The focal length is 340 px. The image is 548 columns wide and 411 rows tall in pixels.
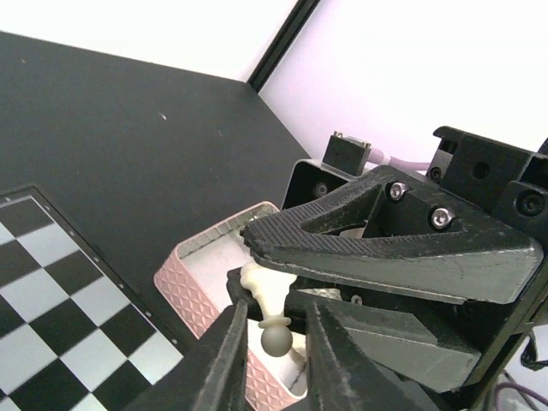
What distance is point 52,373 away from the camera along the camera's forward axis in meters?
0.22

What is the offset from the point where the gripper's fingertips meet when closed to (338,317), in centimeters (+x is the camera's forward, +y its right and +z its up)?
(0.3, 1.8, 0.1)

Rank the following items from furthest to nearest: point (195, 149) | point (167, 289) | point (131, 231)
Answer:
point (195, 149), point (131, 231), point (167, 289)

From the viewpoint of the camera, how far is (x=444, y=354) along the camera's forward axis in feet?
0.34

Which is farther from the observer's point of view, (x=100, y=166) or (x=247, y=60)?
(x=247, y=60)

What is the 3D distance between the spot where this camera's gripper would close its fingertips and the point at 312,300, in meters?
0.01

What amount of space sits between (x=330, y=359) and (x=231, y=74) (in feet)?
2.63

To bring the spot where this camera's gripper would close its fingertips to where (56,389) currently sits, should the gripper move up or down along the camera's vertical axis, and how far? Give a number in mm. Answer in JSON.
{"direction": "down", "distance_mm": 84}

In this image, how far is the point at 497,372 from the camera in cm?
12.0

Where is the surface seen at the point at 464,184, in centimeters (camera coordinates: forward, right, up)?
(12.8, 7.3, 0.9)

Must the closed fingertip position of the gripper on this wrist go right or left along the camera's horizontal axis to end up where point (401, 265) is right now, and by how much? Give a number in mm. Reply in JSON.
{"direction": "right", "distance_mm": 33}

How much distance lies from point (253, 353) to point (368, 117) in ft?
1.84

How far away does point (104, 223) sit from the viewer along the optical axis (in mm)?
328

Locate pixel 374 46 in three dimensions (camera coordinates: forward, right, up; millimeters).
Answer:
(663, 198, 321)

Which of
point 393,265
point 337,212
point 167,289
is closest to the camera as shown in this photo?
point 393,265

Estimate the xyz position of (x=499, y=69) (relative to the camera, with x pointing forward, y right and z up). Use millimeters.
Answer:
(551, 374, 230)

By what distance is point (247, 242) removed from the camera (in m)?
0.09

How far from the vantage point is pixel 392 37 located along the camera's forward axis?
0.64 meters

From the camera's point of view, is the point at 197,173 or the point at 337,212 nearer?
the point at 337,212

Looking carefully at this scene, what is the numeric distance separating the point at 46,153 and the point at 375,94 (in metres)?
0.58

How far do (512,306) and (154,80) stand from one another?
0.59 meters

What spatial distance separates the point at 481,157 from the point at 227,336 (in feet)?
0.36

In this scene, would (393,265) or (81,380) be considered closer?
(393,265)

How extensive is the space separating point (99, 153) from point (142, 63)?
26.9 centimetres

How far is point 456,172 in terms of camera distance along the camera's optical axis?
13.2 cm

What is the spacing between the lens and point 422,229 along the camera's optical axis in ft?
0.37

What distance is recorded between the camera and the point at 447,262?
0.09 meters
